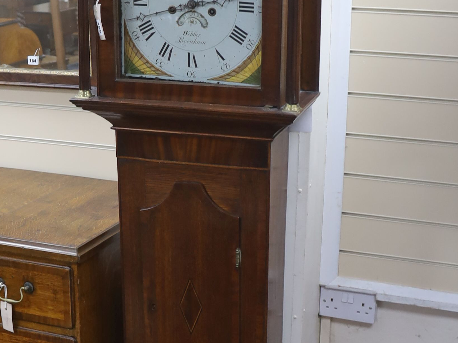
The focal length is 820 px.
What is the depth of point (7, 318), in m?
2.010
